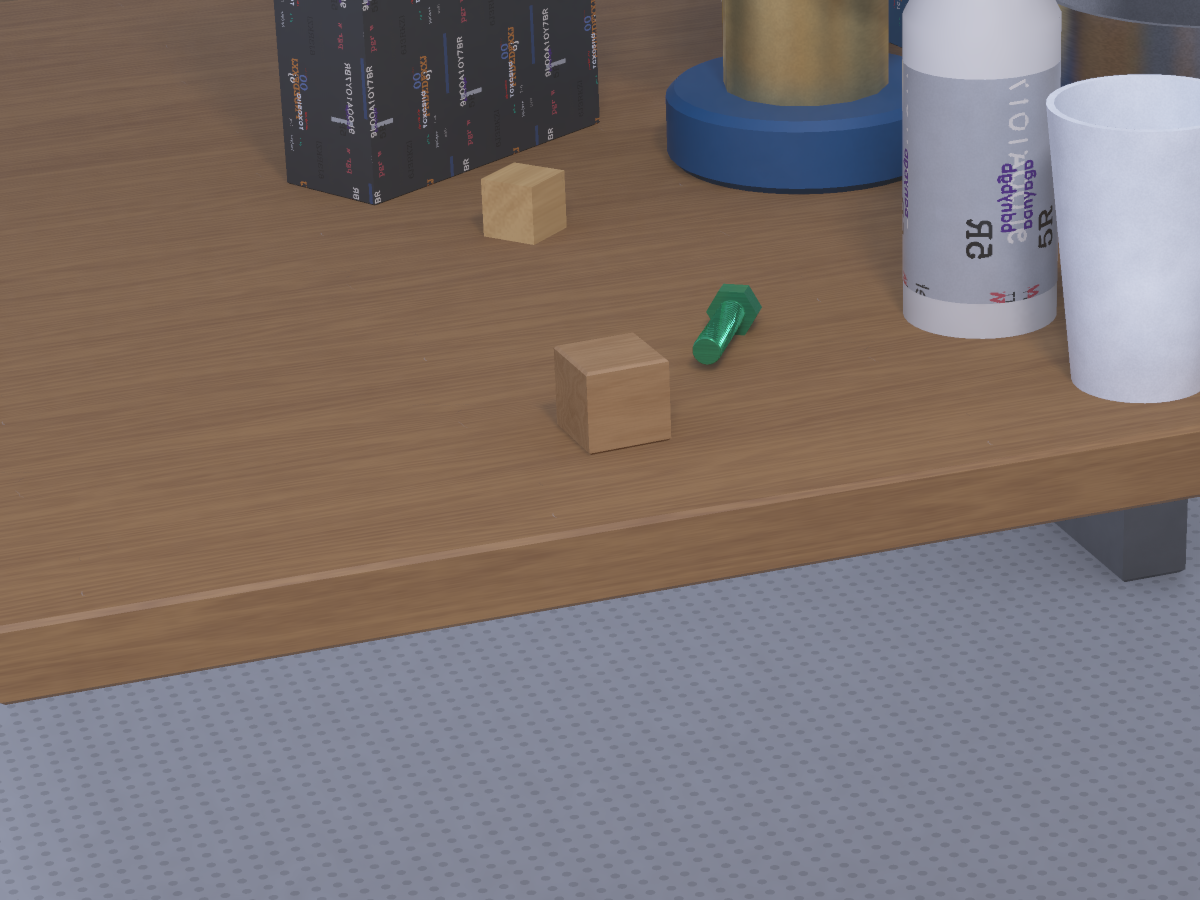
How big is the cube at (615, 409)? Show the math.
Physical size ≈ 4.4 cm
Edge pixels: (603, 338), (622, 448)
Size in the image = √((622 − 603)² + (448 − 338)²) = 112 px
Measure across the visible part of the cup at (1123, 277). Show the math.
Physical size ≈ 12.8 cm
Edge pixels: (1123, 75), (1123, 401)
Size in the image = 401 − 75 = 326 px
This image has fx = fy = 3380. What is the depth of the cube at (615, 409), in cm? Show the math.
Depth = focal length × physical size ÷ size in the image = 3380 × 4.4 ÷ 112 = 132.8 cm
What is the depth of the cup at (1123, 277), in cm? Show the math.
Depth = focal length × physical size ÷ size in the image = 3380 × 12.8 ÷ 326 = 132.7 cm
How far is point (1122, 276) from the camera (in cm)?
127.8
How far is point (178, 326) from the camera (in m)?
1.420
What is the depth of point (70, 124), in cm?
169.9
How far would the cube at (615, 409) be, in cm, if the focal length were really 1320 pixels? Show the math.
Depth = focal length × physical size ÷ size in the image = 1320 × 4.4 ÷ 112 = 51.9 cm
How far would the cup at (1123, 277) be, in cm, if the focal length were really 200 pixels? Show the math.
Depth = focal length × physical size ÷ size in the image = 200 × 12.8 ÷ 326 = 7.9 cm
